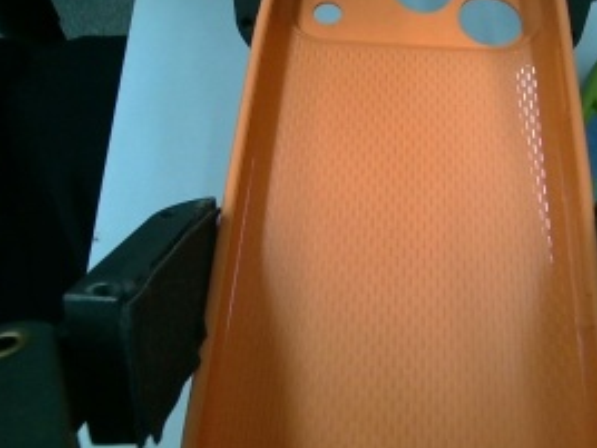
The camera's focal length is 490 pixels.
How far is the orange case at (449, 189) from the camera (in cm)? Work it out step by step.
Real size: about 6.7 cm
Opposite edges: (228, 189), (589, 189)
Size in the image = 589 - 228 = 361 px
Distance from the camera = focal length * real size / size in the image = 490 * 6.7 / 361 = 9.1 cm
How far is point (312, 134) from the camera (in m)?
0.101
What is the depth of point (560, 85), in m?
0.101
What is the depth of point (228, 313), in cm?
8.7
